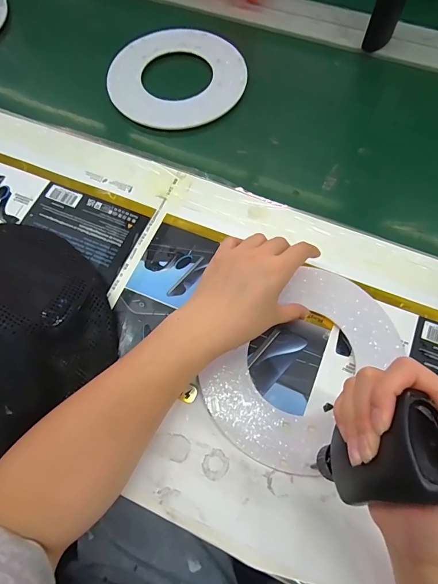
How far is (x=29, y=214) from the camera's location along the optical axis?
1.380 ft

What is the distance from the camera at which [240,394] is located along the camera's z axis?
12.98 inches

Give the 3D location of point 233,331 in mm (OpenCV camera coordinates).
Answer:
(11, 33, 288)

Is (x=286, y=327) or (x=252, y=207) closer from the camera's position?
(x=286, y=327)

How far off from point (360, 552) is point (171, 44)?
2.165 feet

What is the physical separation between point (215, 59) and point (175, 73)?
2.60 inches

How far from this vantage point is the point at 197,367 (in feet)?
0.932

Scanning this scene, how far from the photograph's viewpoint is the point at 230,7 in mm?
577

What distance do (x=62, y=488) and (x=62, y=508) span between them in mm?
15

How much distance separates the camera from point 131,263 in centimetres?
39.4

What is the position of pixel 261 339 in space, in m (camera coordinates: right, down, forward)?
(0.043, 0.049, 0.360)

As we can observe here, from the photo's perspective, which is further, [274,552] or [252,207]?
[252,207]

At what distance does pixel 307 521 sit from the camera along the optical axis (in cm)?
30.1

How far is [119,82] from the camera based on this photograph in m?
0.497

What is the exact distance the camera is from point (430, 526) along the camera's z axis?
182 millimetres

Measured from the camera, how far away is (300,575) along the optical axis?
28.5 cm

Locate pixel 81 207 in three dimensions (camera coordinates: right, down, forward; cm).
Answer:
(-16.5, -10.1, 42.6)

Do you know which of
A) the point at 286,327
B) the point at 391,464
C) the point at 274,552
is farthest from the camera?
the point at 286,327

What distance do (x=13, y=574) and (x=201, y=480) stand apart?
0.475 ft

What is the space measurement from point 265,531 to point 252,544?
0.047 ft

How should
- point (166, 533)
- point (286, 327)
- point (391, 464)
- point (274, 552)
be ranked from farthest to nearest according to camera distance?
1. point (166, 533)
2. point (286, 327)
3. point (274, 552)
4. point (391, 464)

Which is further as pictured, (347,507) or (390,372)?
(347,507)

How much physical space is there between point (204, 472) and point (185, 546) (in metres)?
0.170
